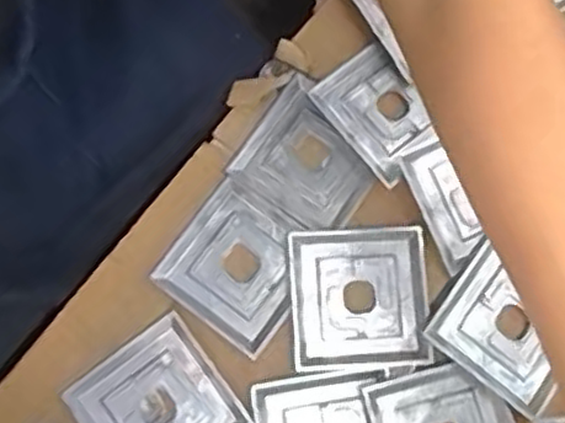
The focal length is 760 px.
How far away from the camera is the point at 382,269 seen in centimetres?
51.6

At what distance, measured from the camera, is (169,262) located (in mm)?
516

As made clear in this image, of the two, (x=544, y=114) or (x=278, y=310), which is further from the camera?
(x=278, y=310)

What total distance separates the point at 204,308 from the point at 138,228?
0.234 feet

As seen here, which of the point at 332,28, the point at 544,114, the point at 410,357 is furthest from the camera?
the point at 332,28

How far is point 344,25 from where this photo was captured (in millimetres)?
556

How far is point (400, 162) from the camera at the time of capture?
1.702 feet

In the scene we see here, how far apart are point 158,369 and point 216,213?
0.360ft

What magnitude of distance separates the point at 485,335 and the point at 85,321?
0.862ft

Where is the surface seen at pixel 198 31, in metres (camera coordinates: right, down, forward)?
(-0.062, -0.133, 0.558)

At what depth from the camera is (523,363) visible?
501mm

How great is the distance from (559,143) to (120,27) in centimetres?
34.2

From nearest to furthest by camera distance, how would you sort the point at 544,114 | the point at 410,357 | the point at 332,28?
1. the point at 544,114
2. the point at 410,357
3. the point at 332,28

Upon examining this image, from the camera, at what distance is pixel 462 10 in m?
0.320

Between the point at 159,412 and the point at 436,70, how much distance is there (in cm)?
28.9

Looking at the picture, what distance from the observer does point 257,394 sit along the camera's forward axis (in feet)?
1.637

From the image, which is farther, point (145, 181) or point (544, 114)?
point (145, 181)

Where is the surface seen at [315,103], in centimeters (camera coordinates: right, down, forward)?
(2.3, -7.6, 53.6)

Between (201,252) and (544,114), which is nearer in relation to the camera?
(544,114)

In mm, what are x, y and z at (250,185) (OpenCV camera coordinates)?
(-22, -19, 529)

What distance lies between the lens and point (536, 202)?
31.9 cm

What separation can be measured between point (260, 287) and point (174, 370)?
0.078 m

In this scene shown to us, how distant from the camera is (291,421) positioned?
498 millimetres
